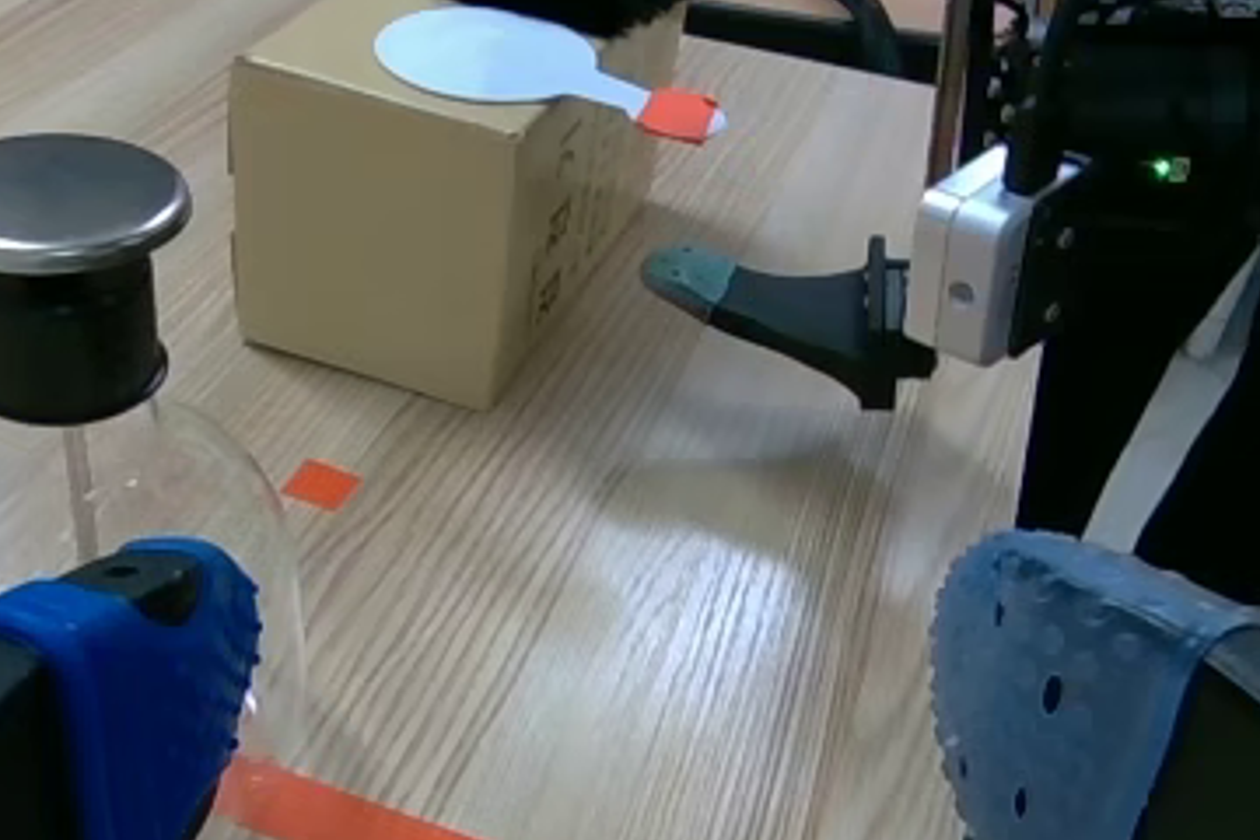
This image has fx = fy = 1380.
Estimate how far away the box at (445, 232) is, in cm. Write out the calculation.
Actual span: about 12.9 cm
Edges: (296, 19), (527, 349)
Span in the image = sqrt((527 - 296)^2 + (349 - 19)^2) = 403 px
Distance = focal length * actual span / span in the image = 1380 * 12.9 / 403 = 44.2 cm
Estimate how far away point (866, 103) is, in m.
0.681
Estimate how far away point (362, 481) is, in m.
0.438
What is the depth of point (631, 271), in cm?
54.4
